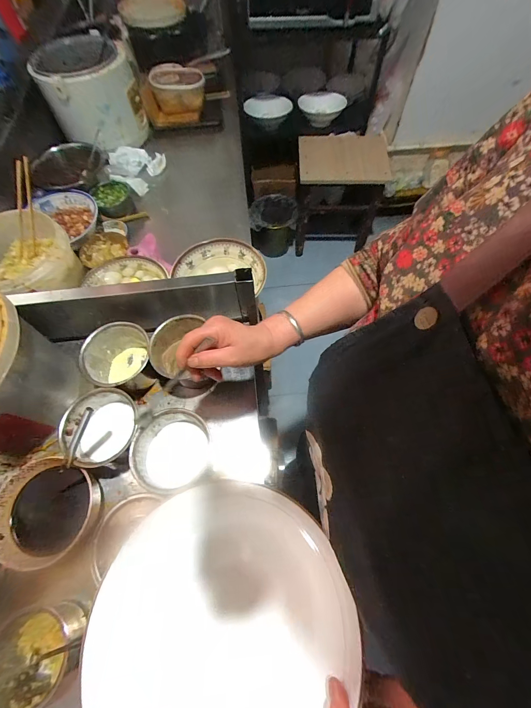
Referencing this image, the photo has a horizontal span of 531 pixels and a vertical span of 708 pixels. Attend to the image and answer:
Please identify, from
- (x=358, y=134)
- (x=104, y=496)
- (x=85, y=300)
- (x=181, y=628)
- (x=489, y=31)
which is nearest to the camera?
(x=181, y=628)

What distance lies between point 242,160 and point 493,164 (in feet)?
4.924

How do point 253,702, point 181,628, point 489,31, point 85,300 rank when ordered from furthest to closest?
point 489,31, point 85,300, point 181,628, point 253,702

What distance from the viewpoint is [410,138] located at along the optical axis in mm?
1429

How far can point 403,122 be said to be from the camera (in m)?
1.383

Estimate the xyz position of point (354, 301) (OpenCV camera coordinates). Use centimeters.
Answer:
(11.4, -6.7, 39.3)

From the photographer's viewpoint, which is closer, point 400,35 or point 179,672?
point 179,672

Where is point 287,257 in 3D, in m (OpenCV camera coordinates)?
(0.124, -0.539, 1.722)

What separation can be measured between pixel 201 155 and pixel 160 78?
0.877 ft

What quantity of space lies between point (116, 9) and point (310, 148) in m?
1.021

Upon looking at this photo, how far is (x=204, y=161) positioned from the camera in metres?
1.351

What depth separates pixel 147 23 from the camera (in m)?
1.279

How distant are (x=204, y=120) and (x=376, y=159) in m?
0.797

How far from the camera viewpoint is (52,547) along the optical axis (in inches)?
17.05

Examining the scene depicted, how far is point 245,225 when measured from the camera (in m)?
1.795

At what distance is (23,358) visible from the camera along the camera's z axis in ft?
1.622

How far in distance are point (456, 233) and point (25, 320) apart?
0.653 meters

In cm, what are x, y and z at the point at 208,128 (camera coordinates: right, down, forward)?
(-21.8, -87.0, 118.1)

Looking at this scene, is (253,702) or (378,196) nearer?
(253,702)

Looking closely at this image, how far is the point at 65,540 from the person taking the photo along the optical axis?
44.0 cm

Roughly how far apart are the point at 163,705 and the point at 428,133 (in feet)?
6.366

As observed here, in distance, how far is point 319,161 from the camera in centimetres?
136.4

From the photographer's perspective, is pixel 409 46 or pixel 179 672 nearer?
pixel 179 672
